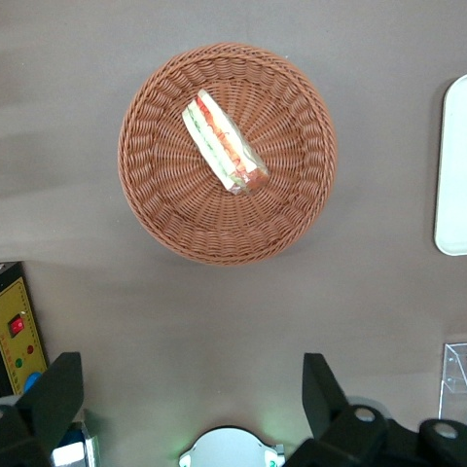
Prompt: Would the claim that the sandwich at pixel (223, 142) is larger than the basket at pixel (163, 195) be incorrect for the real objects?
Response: yes

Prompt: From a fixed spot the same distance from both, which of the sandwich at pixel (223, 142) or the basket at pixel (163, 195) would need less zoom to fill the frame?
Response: the basket

